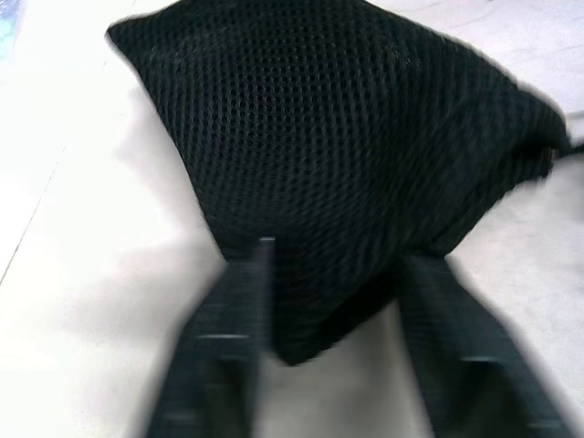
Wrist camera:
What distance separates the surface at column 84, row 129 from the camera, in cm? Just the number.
18.4

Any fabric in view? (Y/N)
Y

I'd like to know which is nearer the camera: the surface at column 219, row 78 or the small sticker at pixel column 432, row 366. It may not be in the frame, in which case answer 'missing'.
missing

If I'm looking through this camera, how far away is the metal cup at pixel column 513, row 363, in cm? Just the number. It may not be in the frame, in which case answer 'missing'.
missing

